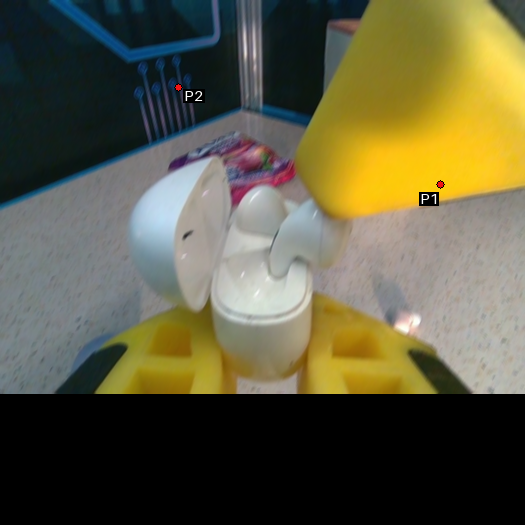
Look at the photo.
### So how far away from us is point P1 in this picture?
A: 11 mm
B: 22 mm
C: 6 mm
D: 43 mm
D

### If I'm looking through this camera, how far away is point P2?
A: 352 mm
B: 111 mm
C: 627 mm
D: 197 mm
C

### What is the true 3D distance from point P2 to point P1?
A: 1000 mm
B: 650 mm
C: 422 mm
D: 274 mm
B

